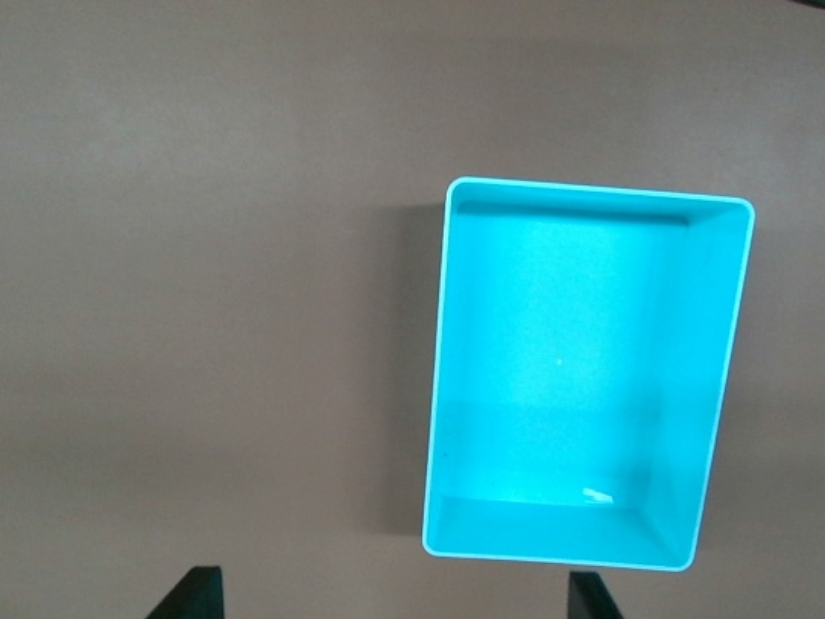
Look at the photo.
Is the tool tip left of the turquoise bin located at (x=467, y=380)? (Y/N)
Y
How far does the hand need to go straight ahead to be even with the turquoise bin?
16.5 inches
